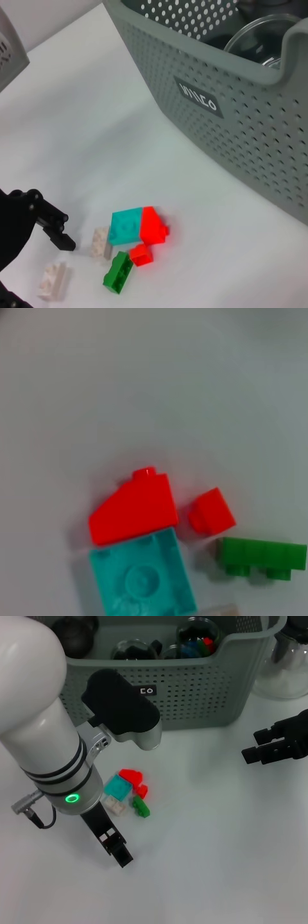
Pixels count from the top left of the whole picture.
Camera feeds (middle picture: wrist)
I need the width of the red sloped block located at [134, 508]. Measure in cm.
About 2.0 cm.
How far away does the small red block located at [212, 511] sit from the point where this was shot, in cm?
The small red block located at [212, 511] sits about 18.4 cm away.
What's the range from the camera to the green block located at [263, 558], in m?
Depth: 0.184 m.
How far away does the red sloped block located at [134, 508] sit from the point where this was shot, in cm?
It's 18.1 cm away.
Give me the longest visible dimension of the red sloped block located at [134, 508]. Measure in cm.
Around 3.1 cm long.
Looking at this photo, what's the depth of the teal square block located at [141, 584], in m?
Looks like 0.182 m.
